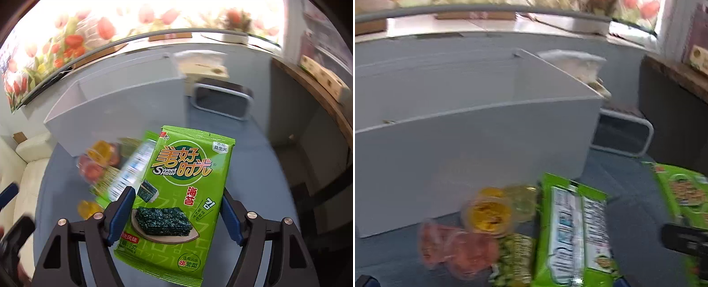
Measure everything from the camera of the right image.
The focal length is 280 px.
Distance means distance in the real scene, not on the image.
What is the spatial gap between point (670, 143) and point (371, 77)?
108.2 centimetres

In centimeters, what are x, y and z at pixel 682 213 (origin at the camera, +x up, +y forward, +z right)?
(-5.0, 19.7, 12.3)

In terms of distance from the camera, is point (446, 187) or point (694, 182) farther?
point (446, 187)

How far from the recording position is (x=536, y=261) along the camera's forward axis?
22.1cm

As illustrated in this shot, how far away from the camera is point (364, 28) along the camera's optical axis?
0.469 meters

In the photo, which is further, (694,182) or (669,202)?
(694,182)

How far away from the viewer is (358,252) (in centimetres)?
21.9

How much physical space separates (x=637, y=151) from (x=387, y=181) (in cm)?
37.5

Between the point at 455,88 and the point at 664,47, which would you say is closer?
the point at 455,88

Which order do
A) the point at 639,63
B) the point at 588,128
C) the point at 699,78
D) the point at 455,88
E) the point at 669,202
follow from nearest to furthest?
the point at 669,202
the point at 588,128
the point at 455,88
the point at 699,78
the point at 639,63

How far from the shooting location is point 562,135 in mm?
309

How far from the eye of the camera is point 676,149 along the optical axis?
1109mm

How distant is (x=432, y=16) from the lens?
0.692 meters

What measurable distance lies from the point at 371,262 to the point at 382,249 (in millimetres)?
18

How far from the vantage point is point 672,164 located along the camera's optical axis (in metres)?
1.175

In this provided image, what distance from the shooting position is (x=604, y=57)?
701 mm

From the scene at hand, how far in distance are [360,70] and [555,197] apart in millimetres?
309

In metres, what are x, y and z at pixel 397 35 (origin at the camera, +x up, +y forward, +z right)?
(0.219, 0.466, -0.246)

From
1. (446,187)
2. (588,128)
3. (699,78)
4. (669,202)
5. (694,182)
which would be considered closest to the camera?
(669,202)

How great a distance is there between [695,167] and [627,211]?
1.184 meters

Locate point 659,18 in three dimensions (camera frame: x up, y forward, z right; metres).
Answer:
(0.404, 0.751, 0.402)

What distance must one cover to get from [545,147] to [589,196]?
7.2cm

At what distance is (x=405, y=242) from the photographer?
24.2 centimetres
